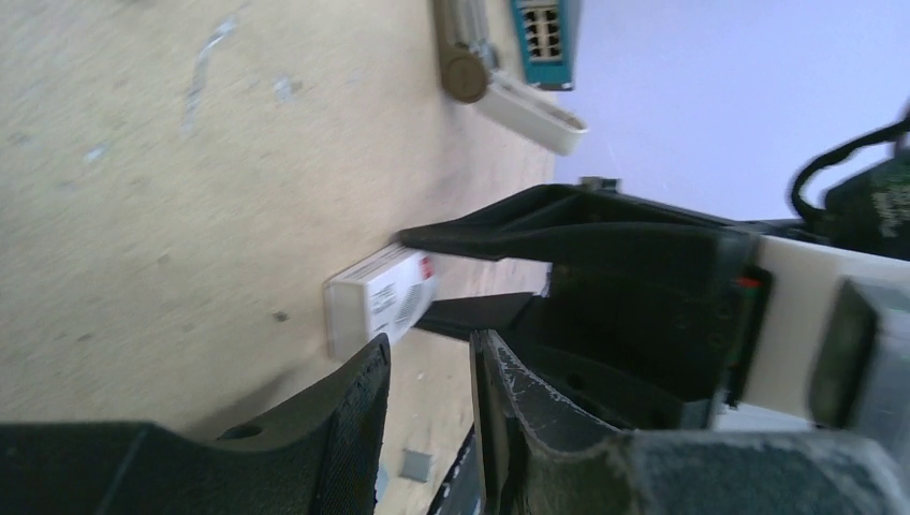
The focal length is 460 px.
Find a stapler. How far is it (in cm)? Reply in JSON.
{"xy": [479, 83], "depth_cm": 22.4}
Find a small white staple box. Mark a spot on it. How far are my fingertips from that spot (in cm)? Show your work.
Where the fingertips would meet: at (437, 340), depth ≈ 14.8 cm
Small white staple box: at (380, 294), depth ≈ 15.9 cm
Forward = object depth - fingertip depth = 15.9 - 14.8 = 1.1 cm
Right of the fingertips ≈ -2.0 cm
Down from the fingertips ≈ -1.4 cm
Total distance = √(forward² + right² + down²) = √(1.1² + (-2.0)² + (-1.4)²) = 2.7 cm
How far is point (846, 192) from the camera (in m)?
0.181
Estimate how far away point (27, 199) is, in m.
0.071
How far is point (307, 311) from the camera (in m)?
0.144
